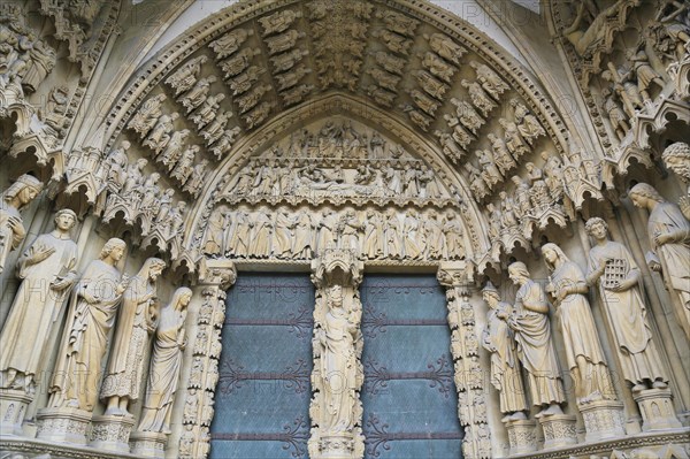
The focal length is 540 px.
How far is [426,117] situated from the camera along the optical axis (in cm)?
673

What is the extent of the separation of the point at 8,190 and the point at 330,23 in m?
3.93

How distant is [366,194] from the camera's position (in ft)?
21.6

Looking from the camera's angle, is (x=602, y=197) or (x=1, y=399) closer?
(x=1, y=399)

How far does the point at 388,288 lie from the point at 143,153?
306 centimetres

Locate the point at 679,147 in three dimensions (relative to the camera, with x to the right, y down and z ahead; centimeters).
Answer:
(242, -59, 389)

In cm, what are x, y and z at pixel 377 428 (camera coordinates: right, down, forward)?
(33, 201, 543)

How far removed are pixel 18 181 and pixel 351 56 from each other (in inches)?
160

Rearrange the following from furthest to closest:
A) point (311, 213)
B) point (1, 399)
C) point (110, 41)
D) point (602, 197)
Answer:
point (311, 213) → point (110, 41) → point (602, 197) → point (1, 399)

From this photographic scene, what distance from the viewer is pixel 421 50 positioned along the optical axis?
630cm

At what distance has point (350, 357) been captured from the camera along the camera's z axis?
5.38 meters

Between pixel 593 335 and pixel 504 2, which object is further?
pixel 504 2

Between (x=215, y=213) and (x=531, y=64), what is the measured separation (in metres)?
3.91

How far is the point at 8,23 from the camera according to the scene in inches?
176

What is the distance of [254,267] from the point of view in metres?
6.18

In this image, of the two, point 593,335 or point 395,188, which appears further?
point 395,188

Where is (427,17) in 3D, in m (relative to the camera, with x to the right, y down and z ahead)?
(0.92, -2.36, 5.99)

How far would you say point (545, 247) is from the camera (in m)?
4.88

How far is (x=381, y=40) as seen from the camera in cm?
644

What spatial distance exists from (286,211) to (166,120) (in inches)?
67.4

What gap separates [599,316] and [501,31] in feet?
10.6

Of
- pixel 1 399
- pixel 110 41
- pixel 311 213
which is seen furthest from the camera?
pixel 311 213

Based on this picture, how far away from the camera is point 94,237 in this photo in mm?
4941
